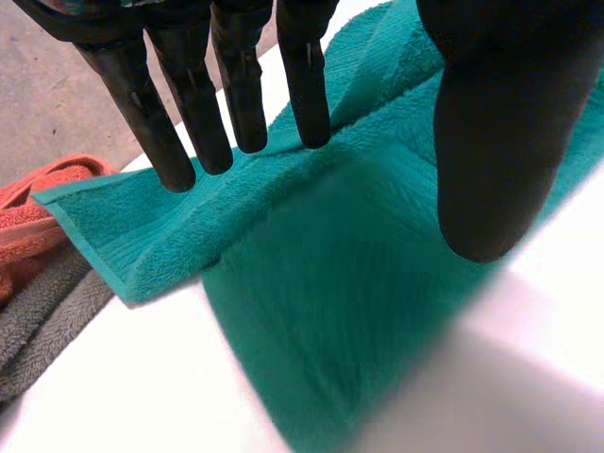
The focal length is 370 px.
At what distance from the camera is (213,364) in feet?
0.50

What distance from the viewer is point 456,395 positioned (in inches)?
3.84

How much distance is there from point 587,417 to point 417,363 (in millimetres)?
40

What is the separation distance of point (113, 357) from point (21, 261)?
94mm

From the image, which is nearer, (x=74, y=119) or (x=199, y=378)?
(x=199, y=378)

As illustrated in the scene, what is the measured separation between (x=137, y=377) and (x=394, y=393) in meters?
0.12

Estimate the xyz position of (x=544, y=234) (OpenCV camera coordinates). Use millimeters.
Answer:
(77, 2, 118)

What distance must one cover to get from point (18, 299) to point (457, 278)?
24.8 centimetres

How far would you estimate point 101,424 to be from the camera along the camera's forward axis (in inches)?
6.41

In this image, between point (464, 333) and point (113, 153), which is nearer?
point (464, 333)

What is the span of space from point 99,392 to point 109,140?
49.6 cm

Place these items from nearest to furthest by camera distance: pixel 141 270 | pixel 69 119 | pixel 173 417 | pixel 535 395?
pixel 535 395
pixel 173 417
pixel 141 270
pixel 69 119

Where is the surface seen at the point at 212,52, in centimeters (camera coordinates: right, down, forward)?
(-15.3, -30.2, 62.6)

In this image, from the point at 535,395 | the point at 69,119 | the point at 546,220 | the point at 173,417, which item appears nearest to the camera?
the point at 535,395

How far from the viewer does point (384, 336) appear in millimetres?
121

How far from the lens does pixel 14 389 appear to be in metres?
0.22

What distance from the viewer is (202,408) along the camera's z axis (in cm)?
13.9

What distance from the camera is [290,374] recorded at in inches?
5.11

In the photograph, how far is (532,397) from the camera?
0.293 feet

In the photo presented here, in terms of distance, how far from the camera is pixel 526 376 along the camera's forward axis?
93 millimetres

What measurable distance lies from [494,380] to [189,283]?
6.24 inches

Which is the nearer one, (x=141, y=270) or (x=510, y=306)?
(x=510, y=306)

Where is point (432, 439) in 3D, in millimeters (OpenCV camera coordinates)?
(33, 53, 93)
